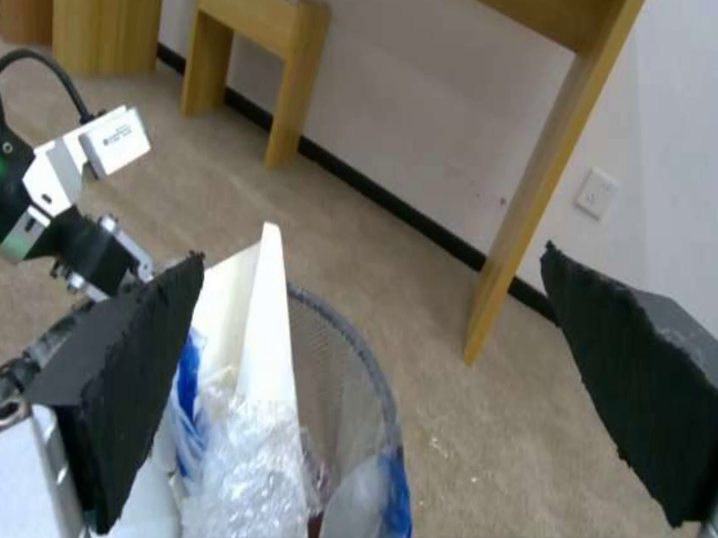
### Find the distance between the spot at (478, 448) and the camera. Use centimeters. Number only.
83.3

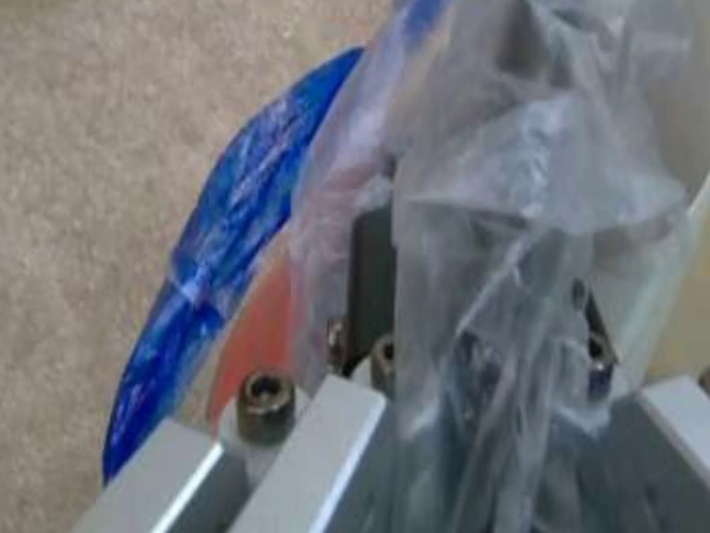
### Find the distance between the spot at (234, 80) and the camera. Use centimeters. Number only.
53.8

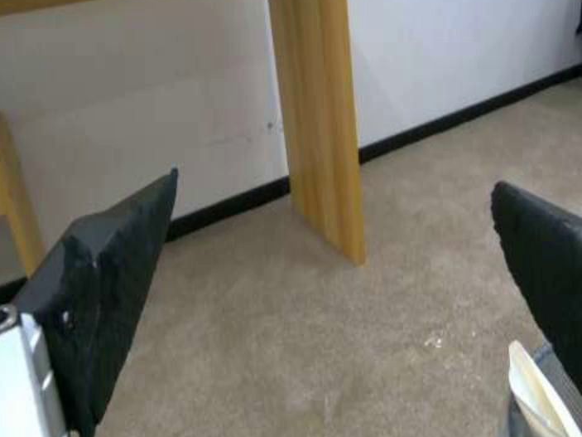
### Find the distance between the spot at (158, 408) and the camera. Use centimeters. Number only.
78.0

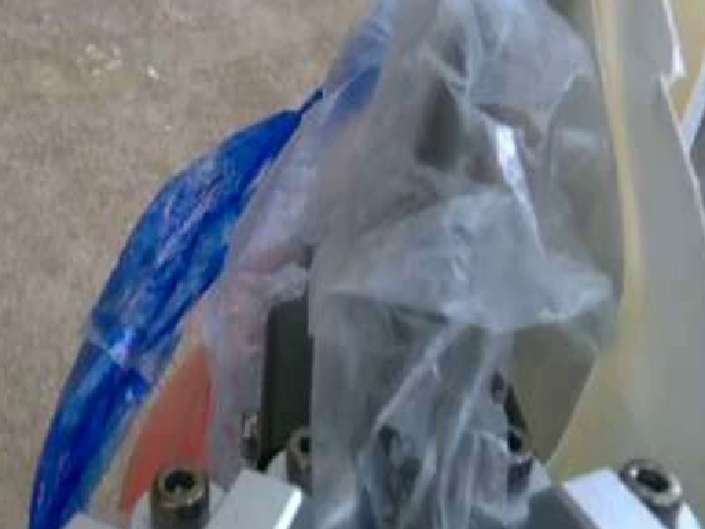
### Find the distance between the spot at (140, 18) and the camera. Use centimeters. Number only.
68.8

